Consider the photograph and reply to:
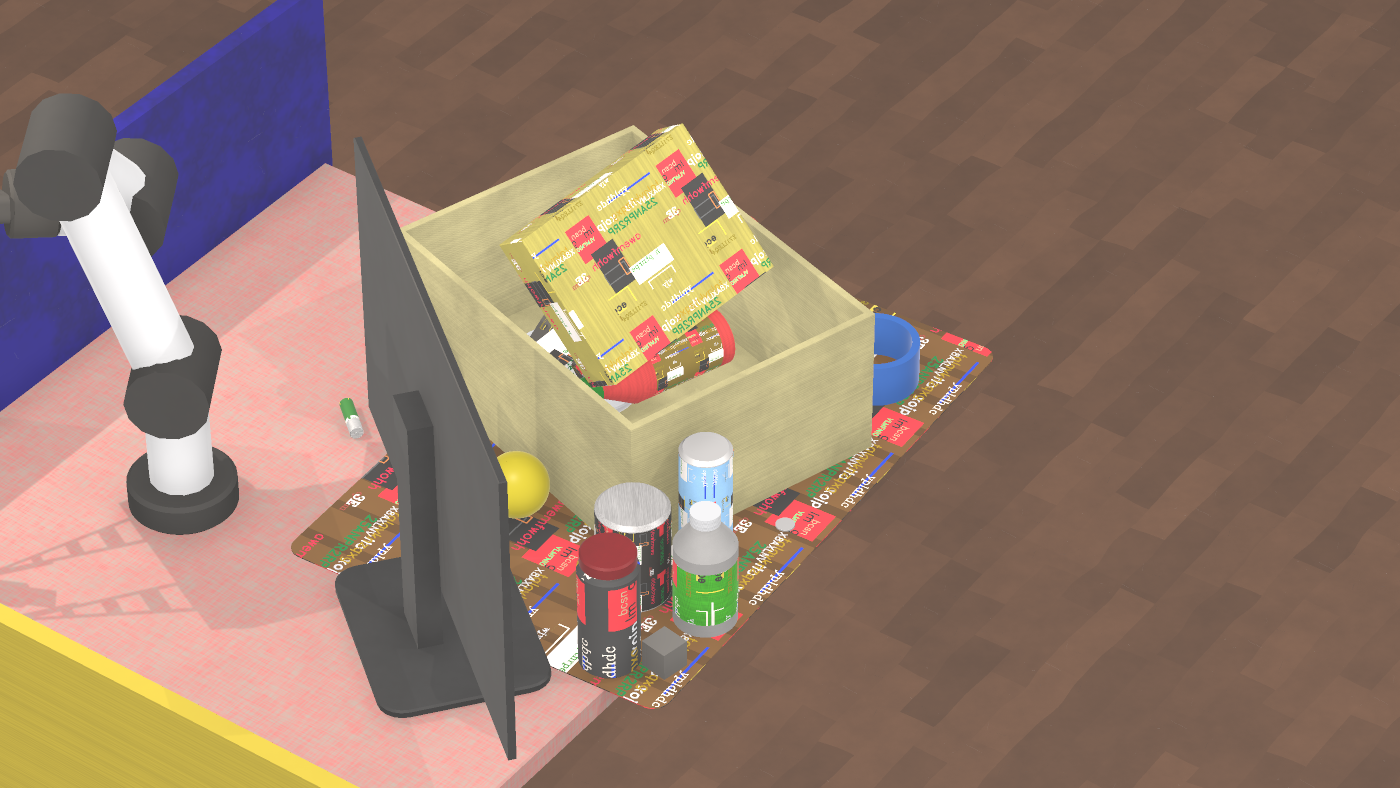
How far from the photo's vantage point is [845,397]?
15.678 ft

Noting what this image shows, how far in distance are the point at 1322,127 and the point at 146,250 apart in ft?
7.25

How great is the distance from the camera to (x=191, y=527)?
473.3 centimetres

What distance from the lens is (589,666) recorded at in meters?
4.57

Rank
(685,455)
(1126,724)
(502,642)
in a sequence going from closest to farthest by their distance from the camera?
1. (502,642)
2. (685,455)
3. (1126,724)

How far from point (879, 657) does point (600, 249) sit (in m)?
0.96

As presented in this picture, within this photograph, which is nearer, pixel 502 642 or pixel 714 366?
pixel 502 642

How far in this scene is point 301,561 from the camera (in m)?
4.71

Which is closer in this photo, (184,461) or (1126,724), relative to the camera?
(184,461)

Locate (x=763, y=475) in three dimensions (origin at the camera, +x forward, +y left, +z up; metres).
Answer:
(4.761, -0.063, -0.081)

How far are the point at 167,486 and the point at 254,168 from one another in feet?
1.67

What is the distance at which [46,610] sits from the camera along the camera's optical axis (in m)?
4.66

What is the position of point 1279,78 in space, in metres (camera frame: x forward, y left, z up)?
(6.412, -0.774, 0.421)

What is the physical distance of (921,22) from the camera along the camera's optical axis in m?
6.51

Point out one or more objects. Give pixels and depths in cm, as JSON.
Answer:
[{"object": "battery", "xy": [351, 418], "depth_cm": 486.1}, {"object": "box", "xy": [636, 256], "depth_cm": 473.5}]

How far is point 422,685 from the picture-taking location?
14.942 feet

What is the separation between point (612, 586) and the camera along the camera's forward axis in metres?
4.50

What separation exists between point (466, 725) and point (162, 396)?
0.45 meters
